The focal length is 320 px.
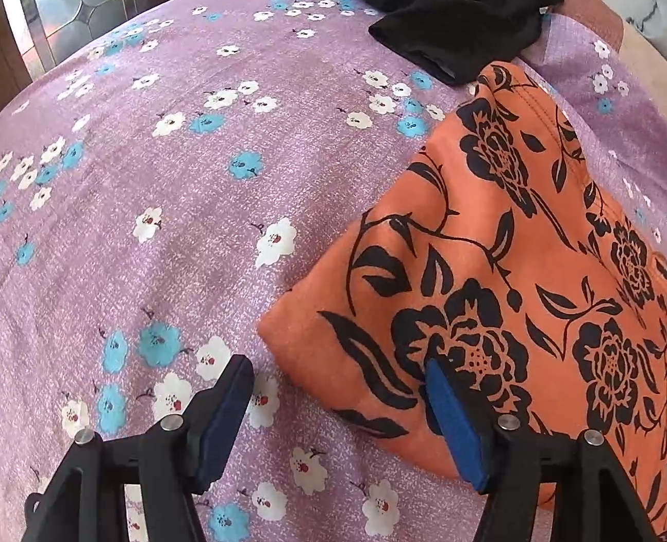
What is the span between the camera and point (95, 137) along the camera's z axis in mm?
173

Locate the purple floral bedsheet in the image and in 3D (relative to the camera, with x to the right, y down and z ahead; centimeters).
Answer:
[157,243], at (-9.2, -1.5, 14.7)

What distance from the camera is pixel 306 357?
4.20 inches

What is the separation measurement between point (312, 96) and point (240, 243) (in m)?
0.135

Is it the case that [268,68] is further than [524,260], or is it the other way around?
[268,68]

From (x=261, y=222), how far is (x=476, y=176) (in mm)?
115

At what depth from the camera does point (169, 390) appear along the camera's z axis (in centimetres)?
11.9

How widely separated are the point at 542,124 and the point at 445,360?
0.186m

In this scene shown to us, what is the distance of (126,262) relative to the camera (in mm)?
140

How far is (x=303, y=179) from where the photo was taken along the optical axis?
175 millimetres

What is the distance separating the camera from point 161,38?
0.791ft

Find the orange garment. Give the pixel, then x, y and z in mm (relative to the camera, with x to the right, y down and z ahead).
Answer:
[534,284], at (107, 7, 145)

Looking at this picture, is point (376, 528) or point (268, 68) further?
point (268, 68)

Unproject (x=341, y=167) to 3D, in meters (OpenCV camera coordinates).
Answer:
(0.005, -0.063, 0.185)

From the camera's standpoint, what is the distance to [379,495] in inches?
4.47

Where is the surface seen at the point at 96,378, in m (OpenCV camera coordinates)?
(-0.113, 0.050, 0.113)

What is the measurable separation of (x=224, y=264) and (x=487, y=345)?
0.420ft

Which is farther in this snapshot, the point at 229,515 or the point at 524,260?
the point at 524,260

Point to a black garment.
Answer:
[450, 6]

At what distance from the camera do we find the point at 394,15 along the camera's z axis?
0.812ft
